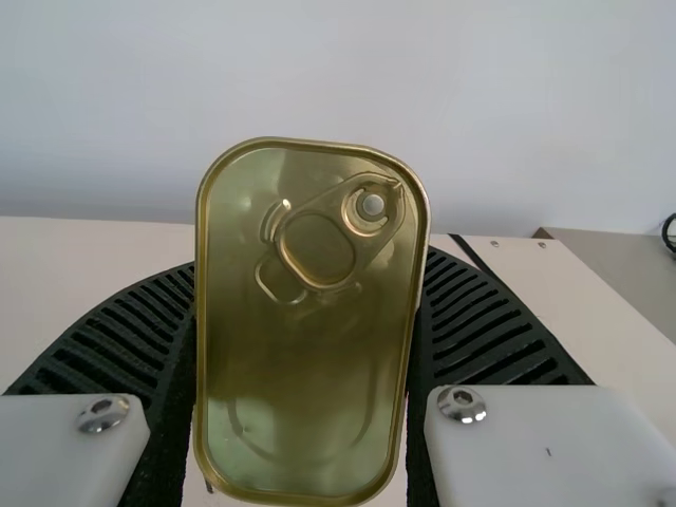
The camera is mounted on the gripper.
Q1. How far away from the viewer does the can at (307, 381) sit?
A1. 10.1 cm

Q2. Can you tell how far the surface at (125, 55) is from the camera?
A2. 32.2 cm

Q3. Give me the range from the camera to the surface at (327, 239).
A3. 9.6 cm

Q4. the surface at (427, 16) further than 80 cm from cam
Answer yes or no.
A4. no

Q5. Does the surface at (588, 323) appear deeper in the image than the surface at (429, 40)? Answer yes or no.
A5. yes

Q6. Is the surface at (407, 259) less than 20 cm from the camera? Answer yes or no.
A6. yes

